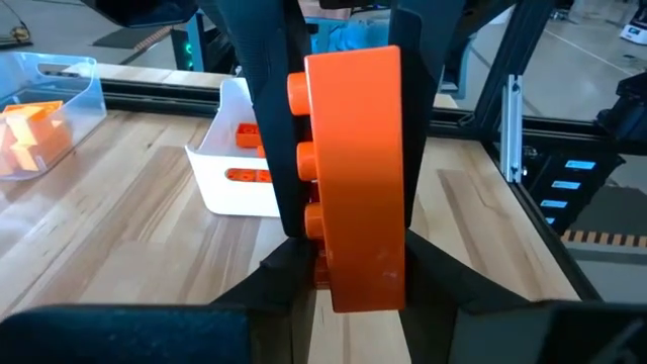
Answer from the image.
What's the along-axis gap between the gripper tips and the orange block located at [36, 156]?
I'd say 27.0 centimeters.
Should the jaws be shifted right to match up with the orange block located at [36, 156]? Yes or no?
No
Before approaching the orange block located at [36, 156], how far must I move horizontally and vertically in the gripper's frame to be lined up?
It's 35.0 centimeters left and 4.2 centimeters down.
